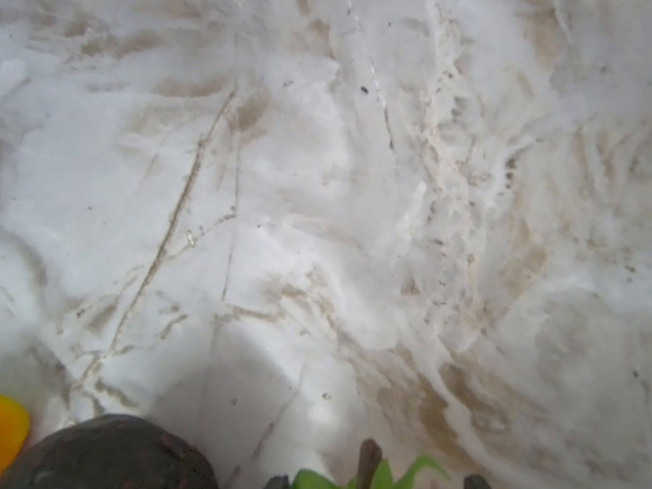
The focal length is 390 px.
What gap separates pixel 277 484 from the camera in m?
0.089

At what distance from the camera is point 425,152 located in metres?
0.118

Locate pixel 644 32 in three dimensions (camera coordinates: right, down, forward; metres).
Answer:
(0.094, -0.058, 0.106)

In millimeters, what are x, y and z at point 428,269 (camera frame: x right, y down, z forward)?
(31, 7, 111)

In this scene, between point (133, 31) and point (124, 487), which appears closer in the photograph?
point (124, 487)

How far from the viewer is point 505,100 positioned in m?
0.114

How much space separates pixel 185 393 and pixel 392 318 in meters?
0.069

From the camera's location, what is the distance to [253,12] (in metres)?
0.143

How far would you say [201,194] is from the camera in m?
0.136

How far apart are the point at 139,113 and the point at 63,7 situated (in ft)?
0.179

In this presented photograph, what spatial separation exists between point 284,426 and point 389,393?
0.107 feet

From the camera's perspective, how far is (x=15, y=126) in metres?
0.162

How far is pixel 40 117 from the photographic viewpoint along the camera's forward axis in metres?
0.159

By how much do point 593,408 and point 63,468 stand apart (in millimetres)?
129

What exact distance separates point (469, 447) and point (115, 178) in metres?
0.140

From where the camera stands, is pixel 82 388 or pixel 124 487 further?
pixel 82 388

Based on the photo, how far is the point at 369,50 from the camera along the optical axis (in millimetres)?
129

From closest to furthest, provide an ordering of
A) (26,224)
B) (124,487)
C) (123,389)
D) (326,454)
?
(124,487), (326,454), (123,389), (26,224)

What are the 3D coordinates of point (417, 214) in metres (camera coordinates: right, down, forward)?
(0.028, -0.008, 0.115)

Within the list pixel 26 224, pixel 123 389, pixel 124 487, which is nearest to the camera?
pixel 124 487

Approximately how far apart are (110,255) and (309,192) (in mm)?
71

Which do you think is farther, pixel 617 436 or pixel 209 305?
pixel 209 305

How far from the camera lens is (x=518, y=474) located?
95mm
